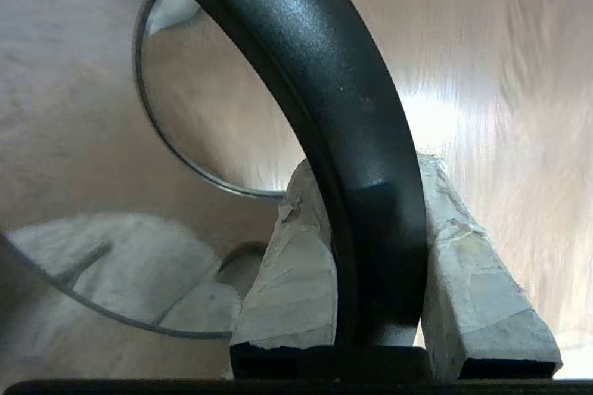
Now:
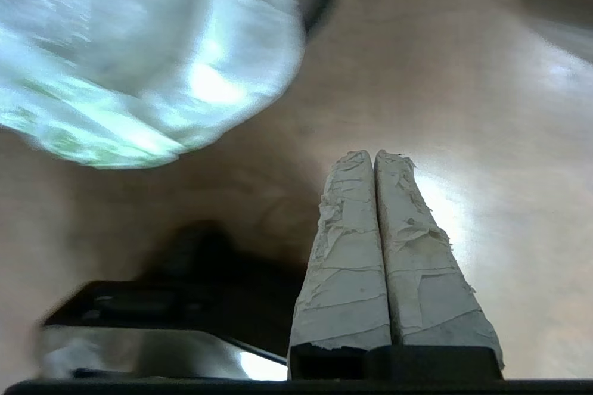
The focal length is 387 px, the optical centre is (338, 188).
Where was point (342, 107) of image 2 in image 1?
[224, 76]
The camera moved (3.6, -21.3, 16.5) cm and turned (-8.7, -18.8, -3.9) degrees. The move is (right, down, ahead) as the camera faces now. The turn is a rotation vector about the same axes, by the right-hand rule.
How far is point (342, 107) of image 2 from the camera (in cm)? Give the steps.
Match in image 1: (224, 76)
Lens distortion: small
With the camera's turn undone = (224, 76) rotated by (8.7, 18.8, 3.9) degrees = (362, 11)
Shift in y = 11 - 107 = -96 px
Pixels from centre = 11 - 188 = -177 px
Depth = (focal length · move down - pixels from centre · move ahead) / shift = (387 · (-21.3) - (-177) · 16.5) / (-96) = (-8243.1 - (-2920.5)) / (-96) = -5322.6 / (-96) = 55.4 cm
